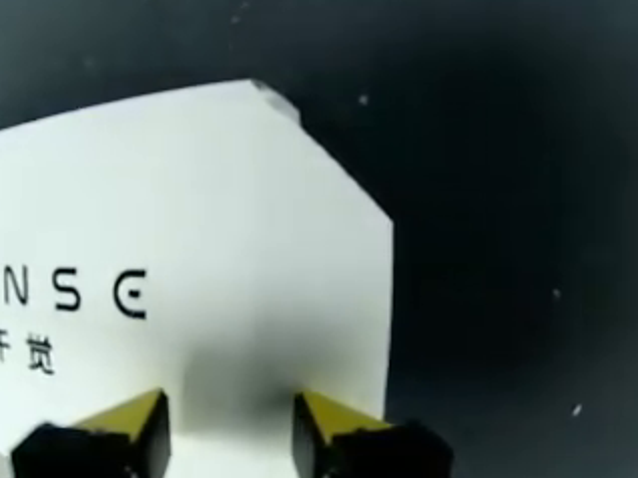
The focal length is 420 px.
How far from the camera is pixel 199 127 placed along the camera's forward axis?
11.3 centimetres

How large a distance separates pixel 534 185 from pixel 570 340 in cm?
6.3

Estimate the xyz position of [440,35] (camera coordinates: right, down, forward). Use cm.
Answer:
(4.7, -7.2, 13.5)

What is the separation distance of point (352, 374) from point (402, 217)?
0.192 ft

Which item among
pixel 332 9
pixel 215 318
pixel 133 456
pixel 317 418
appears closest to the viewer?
pixel 133 456

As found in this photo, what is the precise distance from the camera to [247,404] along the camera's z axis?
0.117m

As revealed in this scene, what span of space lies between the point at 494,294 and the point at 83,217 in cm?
14.6

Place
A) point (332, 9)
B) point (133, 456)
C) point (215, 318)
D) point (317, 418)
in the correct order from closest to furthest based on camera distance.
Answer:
1. point (133, 456)
2. point (317, 418)
3. point (215, 318)
4. point (332, 9)

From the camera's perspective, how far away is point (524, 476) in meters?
0.155

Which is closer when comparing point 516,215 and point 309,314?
point 309,314

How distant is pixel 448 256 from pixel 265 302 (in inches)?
2.78

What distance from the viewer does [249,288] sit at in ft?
0.374

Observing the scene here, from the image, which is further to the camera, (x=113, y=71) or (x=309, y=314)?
(x=113, y=71)

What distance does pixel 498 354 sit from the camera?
0.149 metres

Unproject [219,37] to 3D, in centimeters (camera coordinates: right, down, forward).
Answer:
(-3.5, -7.8, 14.6)

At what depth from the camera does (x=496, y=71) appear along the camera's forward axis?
13.5 cm

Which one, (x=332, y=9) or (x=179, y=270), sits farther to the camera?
(x=332, y=9)

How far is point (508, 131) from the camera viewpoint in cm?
13.7

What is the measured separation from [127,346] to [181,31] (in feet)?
0.401

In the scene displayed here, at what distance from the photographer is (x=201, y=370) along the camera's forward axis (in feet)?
0.383

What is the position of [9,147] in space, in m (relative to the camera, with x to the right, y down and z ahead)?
(-0.114, -0.035, 0.123)

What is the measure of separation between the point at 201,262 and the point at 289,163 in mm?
37

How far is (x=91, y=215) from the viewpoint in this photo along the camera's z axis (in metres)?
0.118
